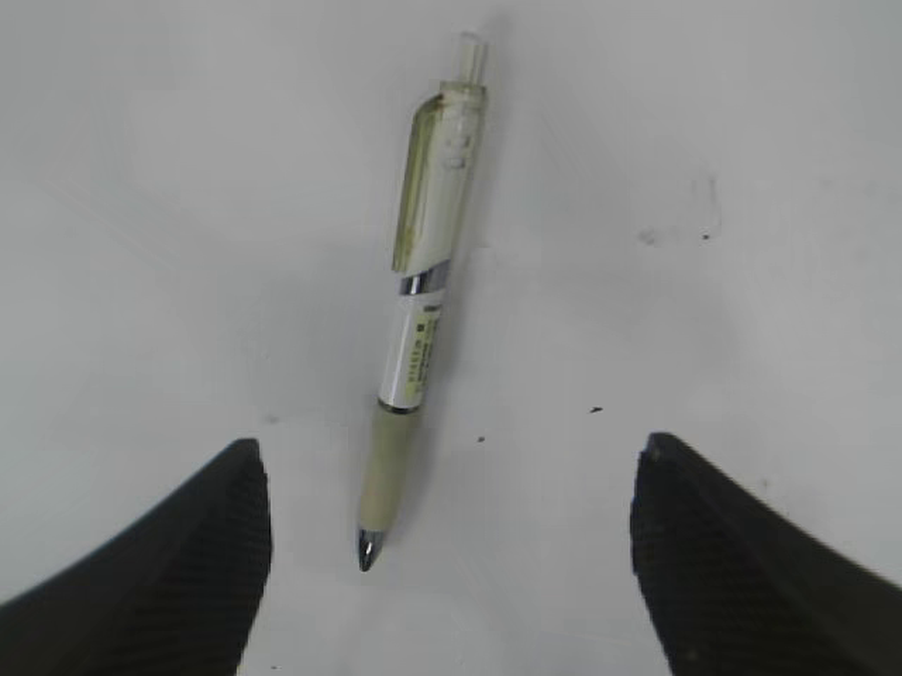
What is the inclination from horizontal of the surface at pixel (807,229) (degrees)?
roughly 0°
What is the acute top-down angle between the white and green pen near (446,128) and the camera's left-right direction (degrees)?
roughly 80°
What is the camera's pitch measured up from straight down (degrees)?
roughly 20°
